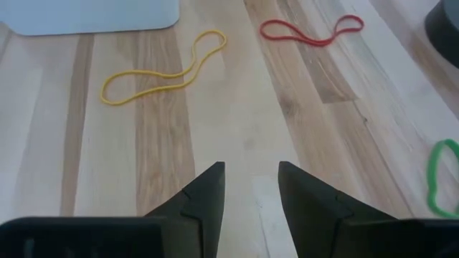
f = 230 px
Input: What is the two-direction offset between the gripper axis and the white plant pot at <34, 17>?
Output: left: 20.8 cm; up: 8.1 cm
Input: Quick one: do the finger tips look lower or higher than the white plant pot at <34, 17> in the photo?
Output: lower
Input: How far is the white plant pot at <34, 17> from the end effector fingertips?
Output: 27.4 cm
